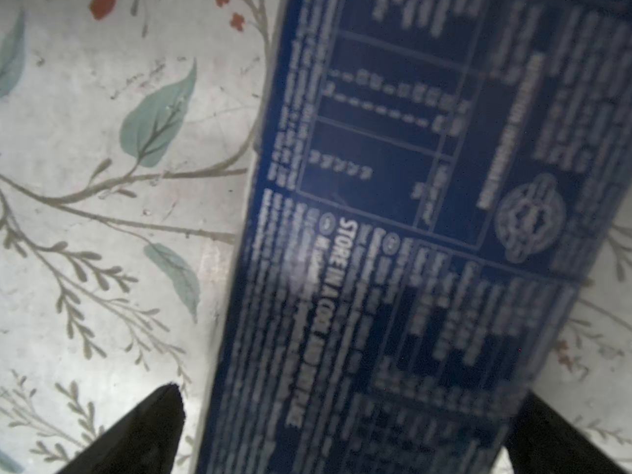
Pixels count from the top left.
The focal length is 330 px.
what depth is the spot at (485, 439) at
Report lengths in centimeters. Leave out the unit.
6.7
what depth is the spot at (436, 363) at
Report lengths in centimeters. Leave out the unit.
6.3
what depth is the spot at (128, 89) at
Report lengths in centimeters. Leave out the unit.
9.5
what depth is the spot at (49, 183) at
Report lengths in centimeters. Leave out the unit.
10.6
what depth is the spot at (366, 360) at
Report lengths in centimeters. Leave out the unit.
6.5
